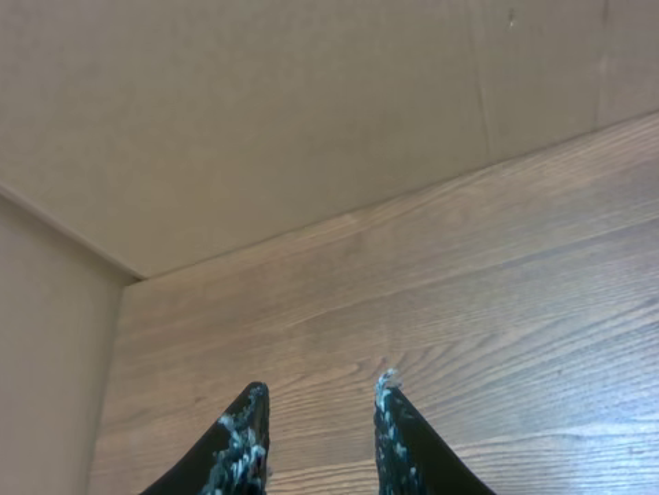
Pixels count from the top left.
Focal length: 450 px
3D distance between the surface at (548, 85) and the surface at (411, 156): 8 in.
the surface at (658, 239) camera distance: 21 in.
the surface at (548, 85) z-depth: 23 in.
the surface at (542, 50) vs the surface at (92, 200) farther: The surface at (92, 200).
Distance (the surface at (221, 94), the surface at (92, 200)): 12 in.
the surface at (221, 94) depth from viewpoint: 22 in.
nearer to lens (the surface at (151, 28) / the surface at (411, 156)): The surface at (151, 28).
